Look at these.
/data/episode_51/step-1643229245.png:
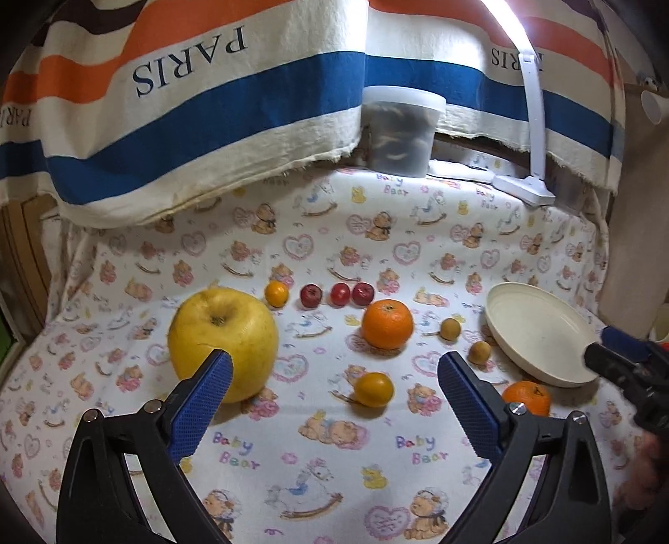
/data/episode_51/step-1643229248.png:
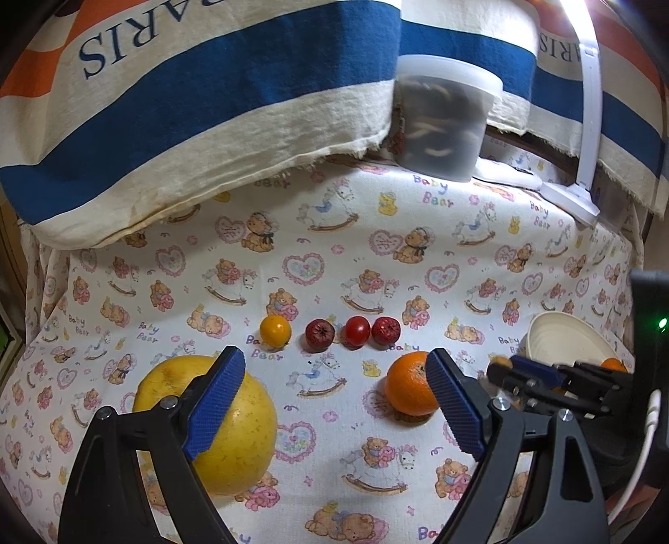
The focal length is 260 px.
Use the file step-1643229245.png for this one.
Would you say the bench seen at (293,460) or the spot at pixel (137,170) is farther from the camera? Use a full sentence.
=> Between the bench seen at (293,460) and the spot at pixel (137,170), the greater distance from the camera belongs to the spot at pixel (137,170).
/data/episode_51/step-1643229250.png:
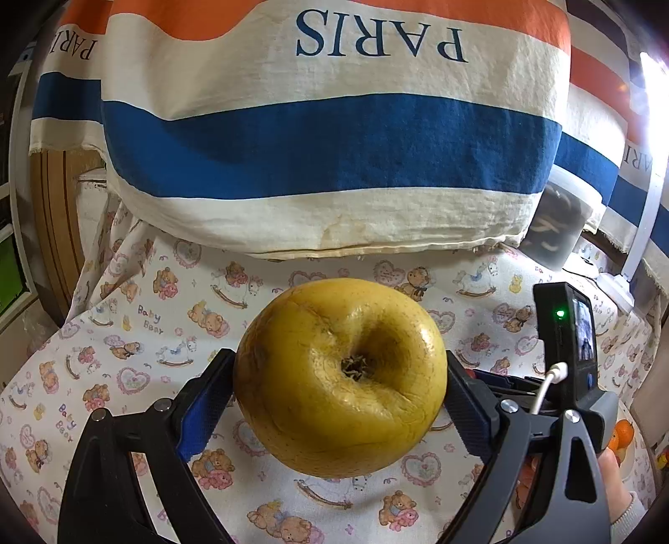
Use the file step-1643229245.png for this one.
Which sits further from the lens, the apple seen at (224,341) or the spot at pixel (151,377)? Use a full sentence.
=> Comparing the spot at pixel (151,377) with the apple seen at (224,341), the object at greater depth is the spot at pixel (151,377).
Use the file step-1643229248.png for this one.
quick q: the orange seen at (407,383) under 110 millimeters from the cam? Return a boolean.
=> False
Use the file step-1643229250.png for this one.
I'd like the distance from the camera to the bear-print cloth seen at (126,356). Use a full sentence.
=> Relative to the camera, the bear-print cloth seen at (126,356) sits at a depth of 192 millimeters.
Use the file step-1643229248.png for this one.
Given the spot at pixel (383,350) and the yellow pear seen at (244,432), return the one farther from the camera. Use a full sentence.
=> Looking at the spot at pixel (383,350) and the yellow pear seen at (244,432), the one further back is the spot at pixel (383,350).
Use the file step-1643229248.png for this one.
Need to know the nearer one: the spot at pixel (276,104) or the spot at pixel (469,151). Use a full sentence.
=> The nearer to the camera, of the spot at pixel (276,104) and the spot at pixel (469,151), is the spot at pixel (276,104).
